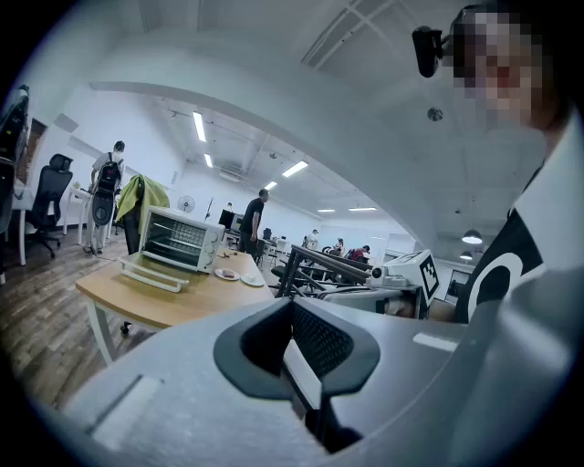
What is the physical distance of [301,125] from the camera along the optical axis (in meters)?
1.334

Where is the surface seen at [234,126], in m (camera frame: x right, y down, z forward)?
(-1.400, -2.665, 2.823)

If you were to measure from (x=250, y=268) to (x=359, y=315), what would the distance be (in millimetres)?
1097

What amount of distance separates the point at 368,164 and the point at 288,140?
121.9 cm

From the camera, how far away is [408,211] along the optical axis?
2377 mm

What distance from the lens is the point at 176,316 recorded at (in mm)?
324

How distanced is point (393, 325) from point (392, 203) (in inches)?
113.22

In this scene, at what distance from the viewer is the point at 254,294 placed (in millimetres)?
681

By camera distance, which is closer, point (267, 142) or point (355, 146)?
point (355, 146)

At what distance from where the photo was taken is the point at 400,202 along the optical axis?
7.311 ft

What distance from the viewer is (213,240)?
2.195 feet

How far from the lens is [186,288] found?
489mm

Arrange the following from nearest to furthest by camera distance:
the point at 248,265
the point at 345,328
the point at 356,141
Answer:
the point at 345,328, the point at 248,265, the point at 356,141

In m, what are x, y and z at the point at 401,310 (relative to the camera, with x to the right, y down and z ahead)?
(0.166, 0.119, 0.159)

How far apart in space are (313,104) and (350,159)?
2.808 feet

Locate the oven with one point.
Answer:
(178,238)

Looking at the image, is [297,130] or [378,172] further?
[378,172]

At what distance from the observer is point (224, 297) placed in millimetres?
553
